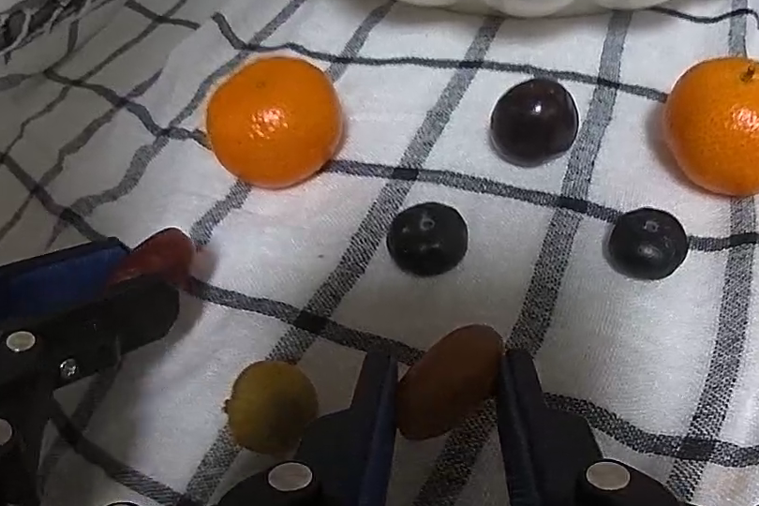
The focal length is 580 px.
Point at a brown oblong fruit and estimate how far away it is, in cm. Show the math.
Location: (450, 379)
Edges: (422, 355), (477, 412)
Span in the image = √((477 - 422)² + (412 - 355)²) = 79 px
Physical span ≈ 1.7 cm
Depth = focal length · physical span / span in the image = 580 · 1.7 / 79 = 12.5 cm
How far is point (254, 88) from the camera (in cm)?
17.1
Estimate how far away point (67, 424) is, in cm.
13.6
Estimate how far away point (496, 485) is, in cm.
12.2
